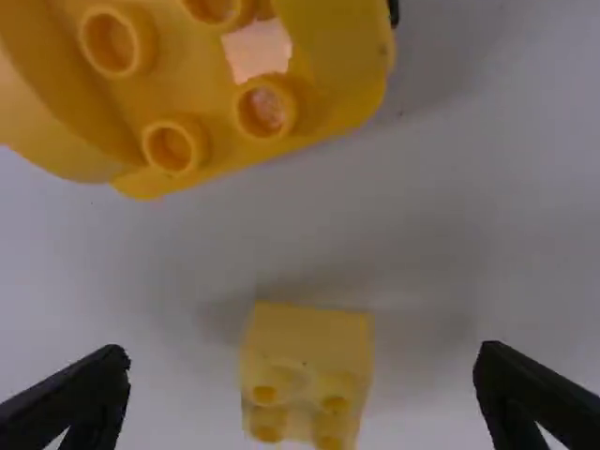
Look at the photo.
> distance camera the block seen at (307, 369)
about 8.4cm
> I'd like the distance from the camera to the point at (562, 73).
about 6.5cm
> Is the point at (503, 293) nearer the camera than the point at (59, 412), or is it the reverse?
the point at (59, 412)
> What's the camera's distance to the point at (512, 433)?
about 8.0cm
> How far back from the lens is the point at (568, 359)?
about 10.0cm
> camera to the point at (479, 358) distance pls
about 9.4cm
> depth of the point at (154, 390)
about 13.1cm
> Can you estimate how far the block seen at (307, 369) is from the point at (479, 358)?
about 4.5cm
